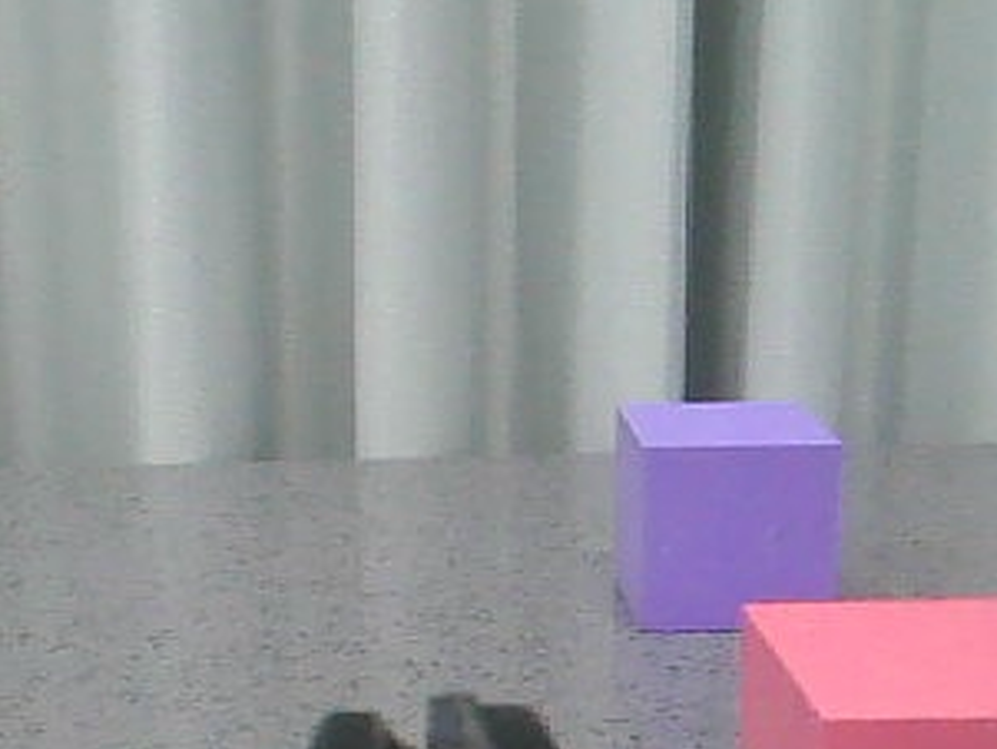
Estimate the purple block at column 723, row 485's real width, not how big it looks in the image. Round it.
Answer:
7cm.
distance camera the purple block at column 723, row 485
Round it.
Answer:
49cm.
